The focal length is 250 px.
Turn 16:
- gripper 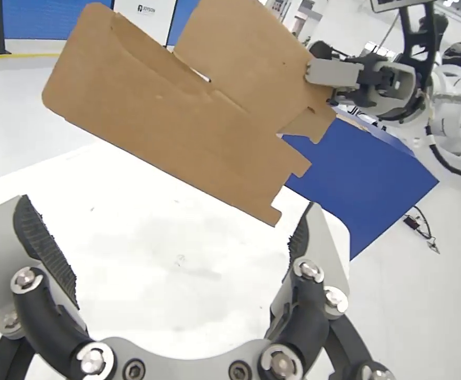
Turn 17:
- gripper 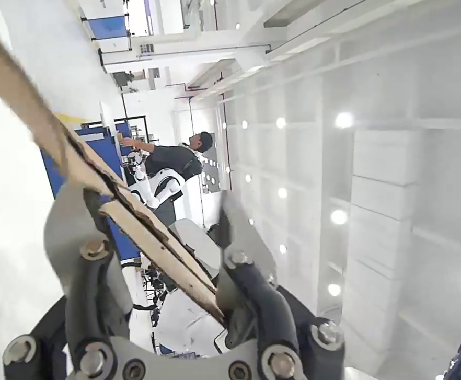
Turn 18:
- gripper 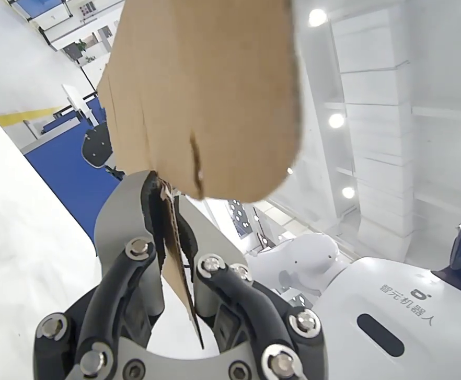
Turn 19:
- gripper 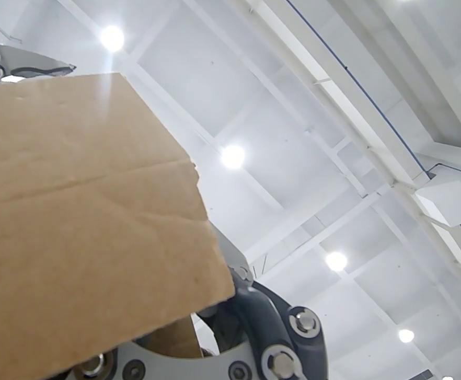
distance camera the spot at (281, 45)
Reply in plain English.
About 529.0 centimeters.
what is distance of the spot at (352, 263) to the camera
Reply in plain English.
Approximately 673.5 centimeters.
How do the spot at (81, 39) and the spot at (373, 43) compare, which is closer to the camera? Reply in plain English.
The nearer one is the spot at (373, 43).
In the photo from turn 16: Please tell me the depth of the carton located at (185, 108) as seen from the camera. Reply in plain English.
About 19.1 centimeters from the camera.
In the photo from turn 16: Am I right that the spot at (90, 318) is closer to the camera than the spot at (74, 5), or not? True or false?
True
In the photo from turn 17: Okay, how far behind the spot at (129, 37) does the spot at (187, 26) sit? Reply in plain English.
It's 112.5 centimeters farther away.
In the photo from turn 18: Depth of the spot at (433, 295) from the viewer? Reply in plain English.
That's 38.2 centimeters.
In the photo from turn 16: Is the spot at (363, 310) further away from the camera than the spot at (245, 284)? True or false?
True
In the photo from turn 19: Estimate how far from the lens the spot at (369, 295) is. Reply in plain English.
The spot at (369, 295) sits about 688.5 centimeters away.
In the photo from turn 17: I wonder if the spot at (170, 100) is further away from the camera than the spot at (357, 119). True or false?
True
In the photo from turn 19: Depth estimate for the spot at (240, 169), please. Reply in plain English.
About 663.7 centimeters.
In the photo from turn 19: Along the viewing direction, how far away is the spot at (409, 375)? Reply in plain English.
732.2 centimeters, roughly.
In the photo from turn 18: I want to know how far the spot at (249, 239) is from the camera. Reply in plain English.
Depth: 891.4 centimeters.
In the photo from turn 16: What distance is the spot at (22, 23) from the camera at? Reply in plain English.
I'd estimate 222.8 centimeters.
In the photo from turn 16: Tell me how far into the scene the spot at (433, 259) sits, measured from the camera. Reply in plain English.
The camera is 248.9 centimeters from the spot at (433, 259).
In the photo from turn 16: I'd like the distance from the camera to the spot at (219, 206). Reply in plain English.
It's about 53.1 centimeters away.
